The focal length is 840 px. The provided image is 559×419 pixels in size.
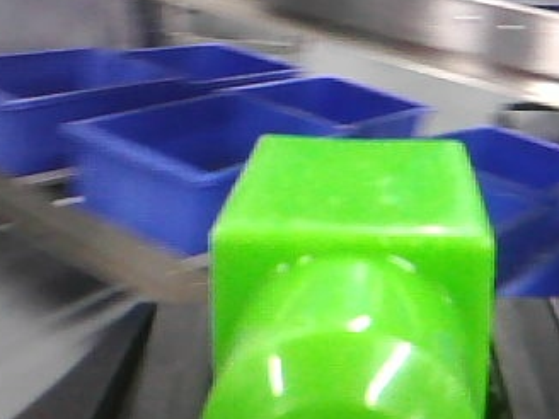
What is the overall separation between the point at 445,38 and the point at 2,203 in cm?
105.5

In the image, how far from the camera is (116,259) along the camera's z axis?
5.153ft

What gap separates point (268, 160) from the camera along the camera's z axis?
0.387 ft

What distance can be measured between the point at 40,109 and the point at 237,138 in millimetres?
448

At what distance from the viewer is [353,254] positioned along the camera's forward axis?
97 mm

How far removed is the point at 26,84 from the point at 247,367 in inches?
78.74

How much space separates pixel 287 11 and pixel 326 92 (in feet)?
3.49

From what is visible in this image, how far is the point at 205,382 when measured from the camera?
0.10 meters

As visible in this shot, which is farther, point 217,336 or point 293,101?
point 293,101

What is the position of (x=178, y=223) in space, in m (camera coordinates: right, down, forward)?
(-0.176, 0.024, 1.492)

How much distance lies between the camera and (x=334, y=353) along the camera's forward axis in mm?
87

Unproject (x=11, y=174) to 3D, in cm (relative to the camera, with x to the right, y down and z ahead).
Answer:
(-52.9, -7.2, 172.2)

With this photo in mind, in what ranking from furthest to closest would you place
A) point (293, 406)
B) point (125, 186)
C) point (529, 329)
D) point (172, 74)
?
point (172, 74) → point (125, 186) → point (529, 329) → point (293, 406)

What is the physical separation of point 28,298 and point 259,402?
6.337 ft

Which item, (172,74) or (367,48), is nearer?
(367,48)

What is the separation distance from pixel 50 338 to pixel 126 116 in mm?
494

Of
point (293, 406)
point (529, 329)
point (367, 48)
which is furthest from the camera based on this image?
point (367, 48)

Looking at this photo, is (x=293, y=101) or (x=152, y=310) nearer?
(x=152, y=310)

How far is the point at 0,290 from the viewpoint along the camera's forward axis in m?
1.96

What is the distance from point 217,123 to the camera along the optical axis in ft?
6.25

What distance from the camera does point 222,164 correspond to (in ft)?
6.35

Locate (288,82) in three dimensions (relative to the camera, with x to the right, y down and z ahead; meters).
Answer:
(0.021, -0.320, 2.116)

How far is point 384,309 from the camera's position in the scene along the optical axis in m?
0.09
